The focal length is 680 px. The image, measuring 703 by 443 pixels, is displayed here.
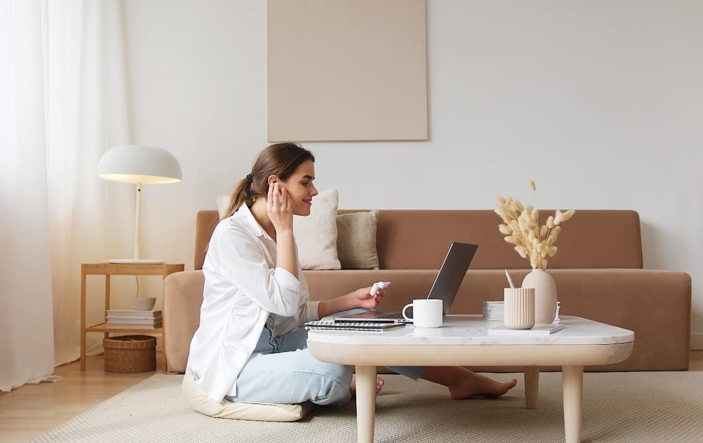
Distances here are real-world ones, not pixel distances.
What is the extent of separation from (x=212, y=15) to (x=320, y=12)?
66cm

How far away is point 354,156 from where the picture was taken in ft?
13.2

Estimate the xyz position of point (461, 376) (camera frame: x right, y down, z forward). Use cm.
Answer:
(39, 55, 238)

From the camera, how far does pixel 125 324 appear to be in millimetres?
3320

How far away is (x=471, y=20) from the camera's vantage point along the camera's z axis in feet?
13.2

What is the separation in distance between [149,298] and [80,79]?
4.27 feet

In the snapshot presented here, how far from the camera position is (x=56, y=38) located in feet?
11.5

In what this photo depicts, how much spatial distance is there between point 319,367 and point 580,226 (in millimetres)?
2255

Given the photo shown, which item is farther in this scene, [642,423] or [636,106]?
[636,106]

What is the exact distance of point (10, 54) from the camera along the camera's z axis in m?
2.94

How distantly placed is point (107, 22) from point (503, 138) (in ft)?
7.97

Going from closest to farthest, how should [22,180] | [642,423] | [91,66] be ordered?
[642,423] → [22,180] → [91,66]

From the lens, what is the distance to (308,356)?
202 centimetres

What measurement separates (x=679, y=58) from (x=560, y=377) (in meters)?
2.22

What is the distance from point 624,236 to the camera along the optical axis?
3.76m

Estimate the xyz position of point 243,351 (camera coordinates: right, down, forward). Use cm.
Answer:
(-33, 40, 206)

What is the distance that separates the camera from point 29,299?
2.92m

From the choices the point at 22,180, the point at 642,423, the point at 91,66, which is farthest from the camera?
the point at 91,66

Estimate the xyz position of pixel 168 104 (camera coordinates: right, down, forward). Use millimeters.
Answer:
(-1099, -706, 4067)

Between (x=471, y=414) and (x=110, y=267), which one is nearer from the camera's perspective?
(x=471, y=414)

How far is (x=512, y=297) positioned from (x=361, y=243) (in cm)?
183

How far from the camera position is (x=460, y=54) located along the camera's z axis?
4024 millimetres

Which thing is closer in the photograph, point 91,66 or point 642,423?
point 642,423
